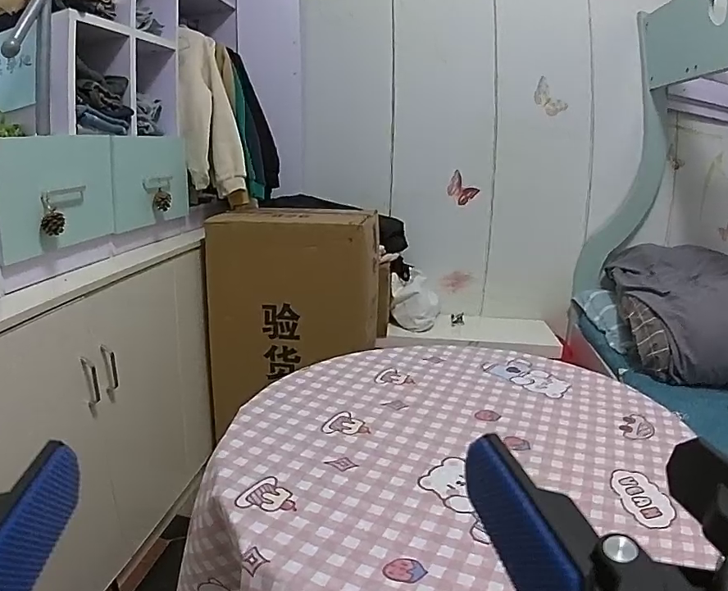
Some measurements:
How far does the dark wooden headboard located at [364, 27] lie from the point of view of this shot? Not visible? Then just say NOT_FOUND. NOT_FOUND
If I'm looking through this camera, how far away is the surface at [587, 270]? 1.9 m
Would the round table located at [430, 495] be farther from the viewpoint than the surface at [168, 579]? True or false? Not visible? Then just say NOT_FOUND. false
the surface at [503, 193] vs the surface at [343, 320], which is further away the surface at [503, 193]
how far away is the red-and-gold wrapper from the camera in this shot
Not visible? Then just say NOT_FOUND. NOT_FOUND
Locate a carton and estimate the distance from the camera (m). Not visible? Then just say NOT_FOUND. [291, 298], 1.3 m
